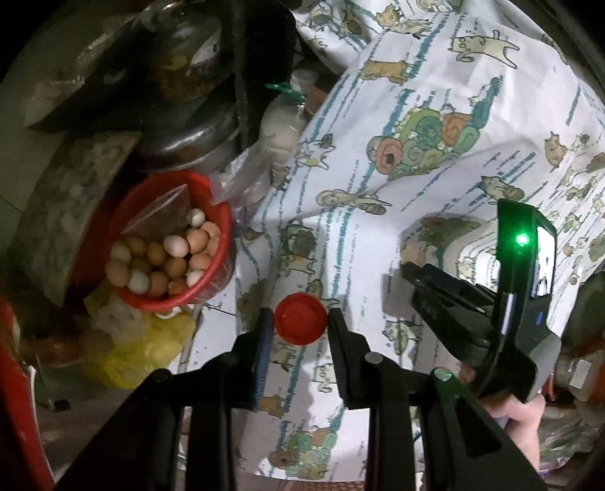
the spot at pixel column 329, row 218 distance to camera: 9.8in
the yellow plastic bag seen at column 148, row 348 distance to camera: 11.5in
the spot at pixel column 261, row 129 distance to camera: 14.8in
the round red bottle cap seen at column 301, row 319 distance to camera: 4.8in
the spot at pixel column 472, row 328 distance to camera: 4.1in
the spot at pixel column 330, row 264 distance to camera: 9.4in
